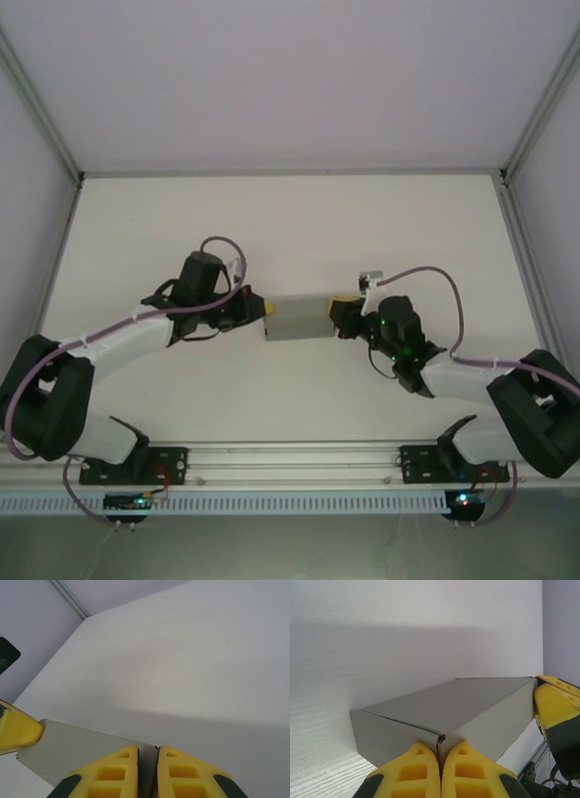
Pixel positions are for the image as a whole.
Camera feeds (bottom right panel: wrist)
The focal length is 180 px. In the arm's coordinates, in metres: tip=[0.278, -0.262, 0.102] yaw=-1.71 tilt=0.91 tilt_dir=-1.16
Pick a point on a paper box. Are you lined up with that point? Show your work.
Paper box: pixel (471, 702)
Where the gripper would land if it went straight down: (362, 727)
Offset right in the image ≈ 0.040 m
Offset up in the image ≈ 0.024 m
Image right, in the arm's axes = (cos(yaw), sin(yaw)) = (cos(-1.71), sin(-1.71)) = (-0.139, -0.990)
Image up, in the arm's axes = (-sin(yaw), cos(yaw)) = (0.990, -0.139)
Move = offset right × image right + offset up × image up = 0.040 × (-0.139, -0.990) + 0.024 × (0.990, -0.139) = (0.018, -0.043) m
Target = tip + move = (0.278, -0.262) + (0.018, -0.043) = (0.296, -0.305) m
Length of the move = √(0.018² + (-0.043)²) = 0.047 m
Lined up (within 0.02 m)? 0.047 ≥ 0.02, so no
